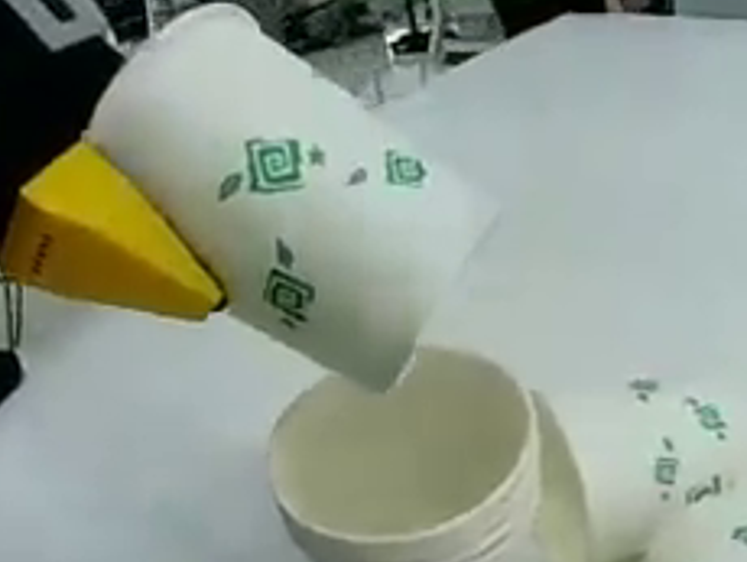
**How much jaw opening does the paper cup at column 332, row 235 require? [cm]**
4.9cm

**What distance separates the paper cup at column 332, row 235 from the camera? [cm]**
13.6cm

